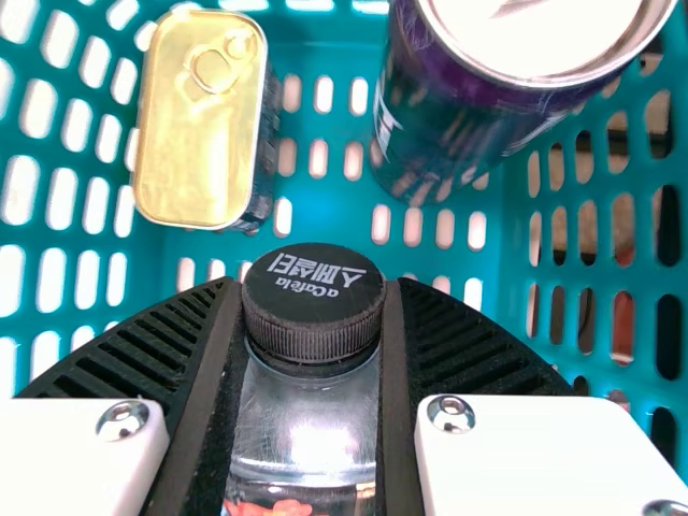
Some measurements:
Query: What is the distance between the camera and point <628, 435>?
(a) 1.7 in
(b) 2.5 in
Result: b
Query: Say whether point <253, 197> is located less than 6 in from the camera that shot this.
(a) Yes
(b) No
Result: b
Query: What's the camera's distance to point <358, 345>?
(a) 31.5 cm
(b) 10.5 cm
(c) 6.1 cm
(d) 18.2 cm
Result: b
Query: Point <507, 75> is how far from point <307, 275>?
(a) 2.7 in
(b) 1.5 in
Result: a
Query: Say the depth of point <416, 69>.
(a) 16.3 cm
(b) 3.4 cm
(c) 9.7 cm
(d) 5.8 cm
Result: c
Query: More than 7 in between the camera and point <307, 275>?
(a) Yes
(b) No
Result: b
